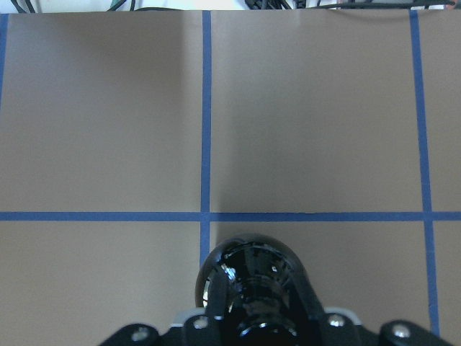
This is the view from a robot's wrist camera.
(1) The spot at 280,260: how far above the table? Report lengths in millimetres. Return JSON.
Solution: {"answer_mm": 153}
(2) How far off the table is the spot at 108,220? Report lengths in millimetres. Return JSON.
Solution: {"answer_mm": 0}
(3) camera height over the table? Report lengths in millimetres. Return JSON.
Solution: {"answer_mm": 364}
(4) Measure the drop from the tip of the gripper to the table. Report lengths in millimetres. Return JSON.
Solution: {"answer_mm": 198}
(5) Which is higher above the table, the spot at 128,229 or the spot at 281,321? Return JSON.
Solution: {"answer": "spot at 281,321"}
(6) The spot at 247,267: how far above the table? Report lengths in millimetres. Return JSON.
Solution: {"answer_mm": 164}
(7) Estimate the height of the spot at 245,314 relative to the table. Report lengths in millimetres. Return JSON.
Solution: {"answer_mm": 213}
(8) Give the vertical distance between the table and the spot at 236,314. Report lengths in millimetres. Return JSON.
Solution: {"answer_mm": 211}
